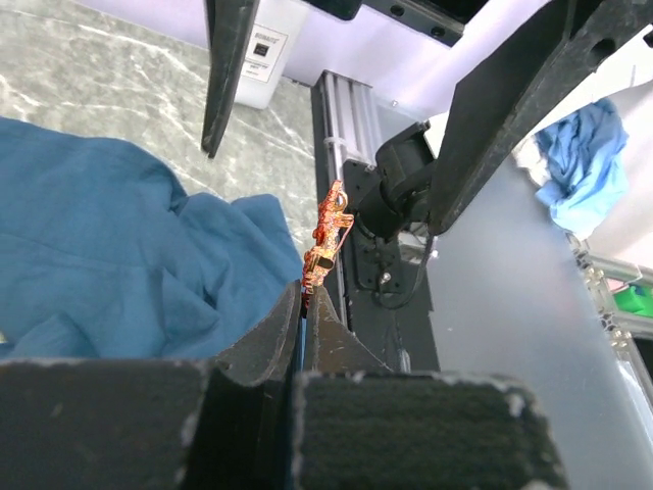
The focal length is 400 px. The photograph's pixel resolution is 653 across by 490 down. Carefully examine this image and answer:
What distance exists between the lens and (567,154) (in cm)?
73.8

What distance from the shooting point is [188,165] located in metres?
0.453

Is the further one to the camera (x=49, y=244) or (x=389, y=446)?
(x=49, y=244)

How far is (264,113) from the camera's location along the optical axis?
21.69 inches

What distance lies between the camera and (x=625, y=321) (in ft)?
2.265

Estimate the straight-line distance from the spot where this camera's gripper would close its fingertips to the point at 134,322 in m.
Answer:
0.254

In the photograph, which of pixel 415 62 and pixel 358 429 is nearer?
pixel 358 429

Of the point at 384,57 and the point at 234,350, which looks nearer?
the point at 234,350

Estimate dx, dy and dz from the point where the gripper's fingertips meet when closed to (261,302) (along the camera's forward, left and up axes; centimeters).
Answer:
(25.7, 5.8, -3.8)

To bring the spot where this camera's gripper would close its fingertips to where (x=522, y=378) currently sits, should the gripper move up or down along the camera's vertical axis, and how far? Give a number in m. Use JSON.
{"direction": "down", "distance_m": 0.156}

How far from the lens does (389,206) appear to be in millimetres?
468

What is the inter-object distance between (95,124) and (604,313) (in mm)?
817

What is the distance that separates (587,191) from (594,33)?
0.735 m

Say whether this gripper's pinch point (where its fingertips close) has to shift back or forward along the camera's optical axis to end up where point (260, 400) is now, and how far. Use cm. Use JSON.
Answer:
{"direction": "back", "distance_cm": 10.2}

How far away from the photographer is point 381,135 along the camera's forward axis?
645mm

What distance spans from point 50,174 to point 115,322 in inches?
6.26

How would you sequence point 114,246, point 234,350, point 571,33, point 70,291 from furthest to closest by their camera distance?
point 114,246, point 70,291, point 571,33, point 234,350

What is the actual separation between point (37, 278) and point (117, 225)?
0.271 feet

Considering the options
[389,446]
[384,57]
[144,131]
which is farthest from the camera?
[384,57]

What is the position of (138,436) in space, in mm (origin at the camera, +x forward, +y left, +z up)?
(30, 14, -15)

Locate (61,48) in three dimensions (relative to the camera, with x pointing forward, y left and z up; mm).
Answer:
(451, 301, 228)

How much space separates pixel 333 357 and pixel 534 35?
5.02 inches

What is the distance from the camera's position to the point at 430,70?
26.65 inches

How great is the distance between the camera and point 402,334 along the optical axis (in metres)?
0.470

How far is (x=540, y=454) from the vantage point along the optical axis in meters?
0.030

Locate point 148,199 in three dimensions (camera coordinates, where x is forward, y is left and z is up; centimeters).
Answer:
(38.5, 17.1, 4.7)

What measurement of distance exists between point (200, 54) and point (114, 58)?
0.115m
